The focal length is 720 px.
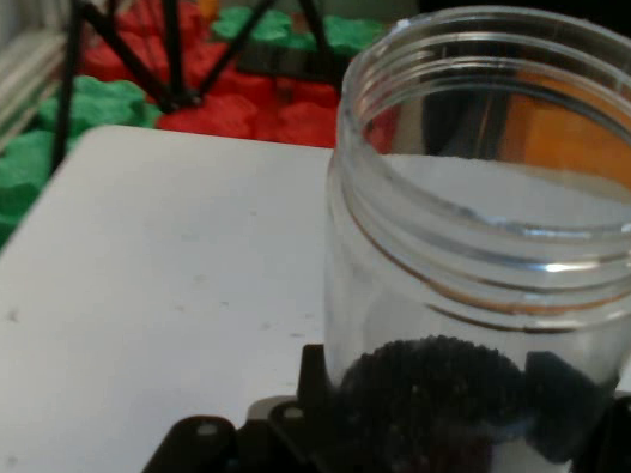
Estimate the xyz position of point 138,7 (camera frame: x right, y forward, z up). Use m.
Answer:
(-0.287, 1.183, 0.371)

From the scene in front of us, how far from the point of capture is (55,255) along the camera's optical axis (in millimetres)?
608

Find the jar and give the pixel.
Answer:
(489, 277)

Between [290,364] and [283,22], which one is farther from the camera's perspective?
[283,22]

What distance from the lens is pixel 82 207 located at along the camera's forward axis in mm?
665

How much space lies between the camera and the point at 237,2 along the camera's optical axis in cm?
126.6

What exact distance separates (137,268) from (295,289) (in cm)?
13.4

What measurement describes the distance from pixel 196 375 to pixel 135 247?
0.160 m

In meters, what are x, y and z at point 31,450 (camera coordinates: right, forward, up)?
(-0.180, 0.455, -0.136)

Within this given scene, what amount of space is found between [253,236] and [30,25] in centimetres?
59.2

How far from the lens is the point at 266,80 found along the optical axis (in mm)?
1023

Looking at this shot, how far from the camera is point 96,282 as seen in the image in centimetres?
58.6

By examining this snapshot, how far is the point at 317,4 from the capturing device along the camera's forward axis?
125.0 cm

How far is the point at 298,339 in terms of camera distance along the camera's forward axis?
54.7 centimetres

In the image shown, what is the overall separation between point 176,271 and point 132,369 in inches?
4.40

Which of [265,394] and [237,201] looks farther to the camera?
[237,201]

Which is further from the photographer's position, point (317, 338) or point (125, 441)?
point (317, 338)

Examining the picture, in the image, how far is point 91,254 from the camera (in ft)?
2.009
